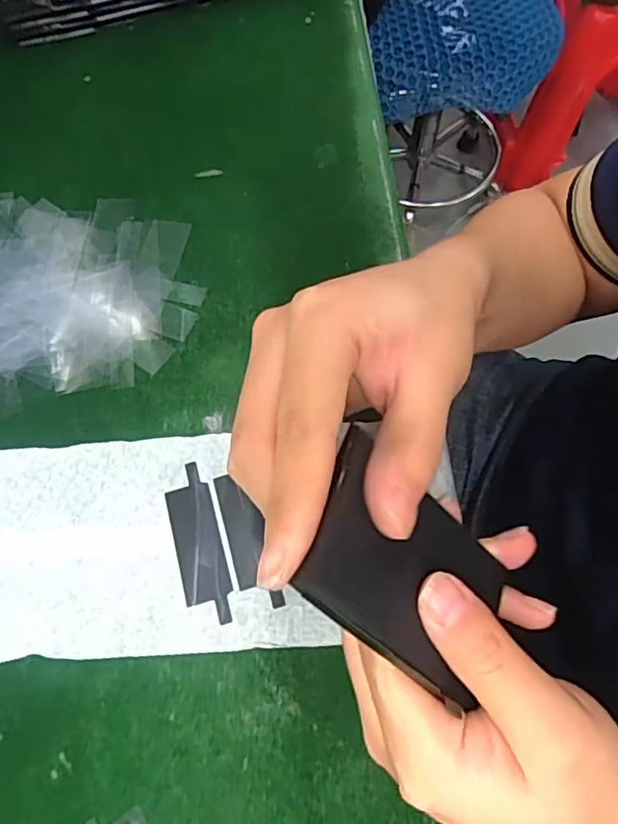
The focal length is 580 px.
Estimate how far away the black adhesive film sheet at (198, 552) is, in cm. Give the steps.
Edges: (187, 463), (221, 624)
Physical size ≈ 7.2 cm
Size in pixels = √((221 - 187)² + (624 - 463)²) = 165 px
Depth = focal length × physical size / size in pixels = 580 × 7.2 / 165 = 25.3 cm
